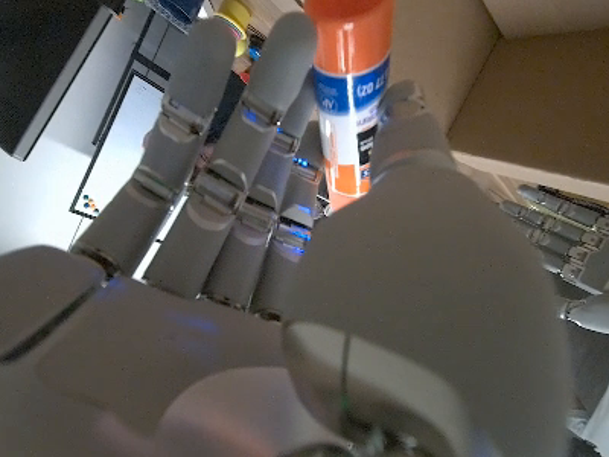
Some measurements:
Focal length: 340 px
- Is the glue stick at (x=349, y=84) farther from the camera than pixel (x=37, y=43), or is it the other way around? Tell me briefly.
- It would be pixel (x=37, y=43).
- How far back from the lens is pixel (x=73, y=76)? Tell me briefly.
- Approximately 617 mm.
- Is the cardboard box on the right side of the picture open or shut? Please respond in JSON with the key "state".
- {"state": "open"}
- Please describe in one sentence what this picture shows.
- A grey robotic hand, viewed from its wrist, holds a glue stick between its thumb and fingers, with a cardboard box, a whiteboard and another robotic hand in the background.
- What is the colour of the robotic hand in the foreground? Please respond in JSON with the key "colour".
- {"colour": "grey"}
